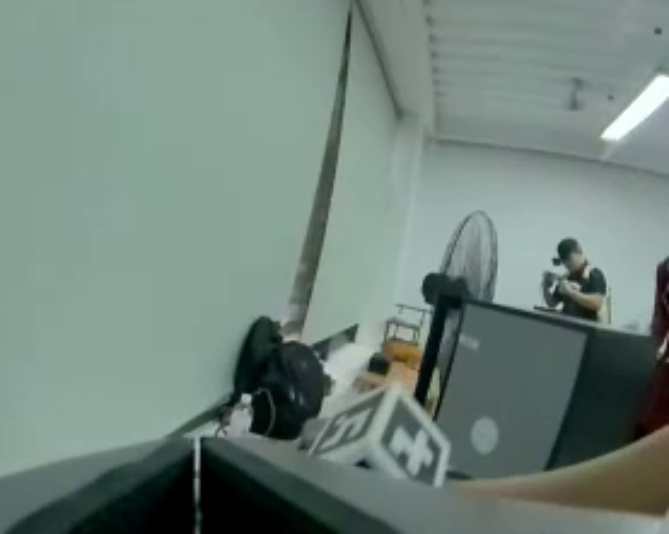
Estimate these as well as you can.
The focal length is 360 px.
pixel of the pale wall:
95,131
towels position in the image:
not visible
